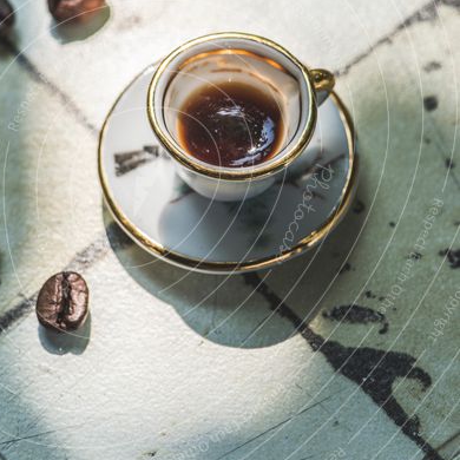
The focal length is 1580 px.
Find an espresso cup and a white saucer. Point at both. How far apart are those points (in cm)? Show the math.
Espresso cup: at (237, 72), depth ≈ 27.3 cm
White saucer: at (222, 222), depth ≈ 27.7 cm
Offset in the image plane ≈ 2.6 cm
Depth offset = 27.7 - 27.3 = 0.4 cm
Straight-line distance = √(offset in the image plane² + depth offset²) = √(2.6² + 0.4²) = 2.6 cm
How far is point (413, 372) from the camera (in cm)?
28.1
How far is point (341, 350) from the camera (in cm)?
28.2
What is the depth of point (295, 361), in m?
0.282
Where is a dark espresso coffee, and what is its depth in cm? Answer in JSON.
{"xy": [231, 124], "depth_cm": 27.2}
